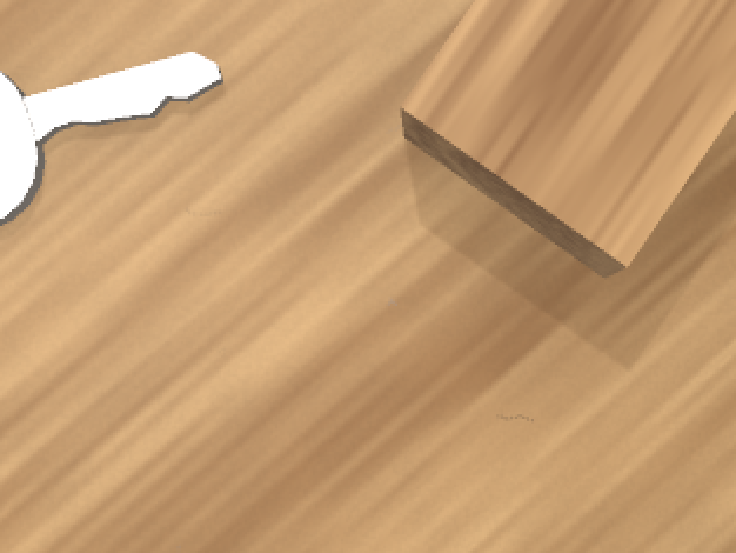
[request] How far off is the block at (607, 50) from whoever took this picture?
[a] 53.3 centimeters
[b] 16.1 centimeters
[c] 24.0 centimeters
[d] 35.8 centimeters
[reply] [b] 16.1 centimeters
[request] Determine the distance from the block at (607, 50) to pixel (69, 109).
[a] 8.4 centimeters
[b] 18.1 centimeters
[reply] [a] 8.4 centimeters
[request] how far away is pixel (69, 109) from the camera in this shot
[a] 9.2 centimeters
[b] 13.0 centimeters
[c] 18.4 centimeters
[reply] [c] 18.4 centimeters
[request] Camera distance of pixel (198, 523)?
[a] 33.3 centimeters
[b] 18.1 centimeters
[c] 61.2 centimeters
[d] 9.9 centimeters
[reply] [b] 18.1 centimeters
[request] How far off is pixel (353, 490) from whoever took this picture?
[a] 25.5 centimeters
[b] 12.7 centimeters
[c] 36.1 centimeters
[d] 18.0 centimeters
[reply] [d] 18.0 centimeters
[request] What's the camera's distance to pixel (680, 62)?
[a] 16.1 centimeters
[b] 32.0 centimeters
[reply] [a] 16.1 centimeters
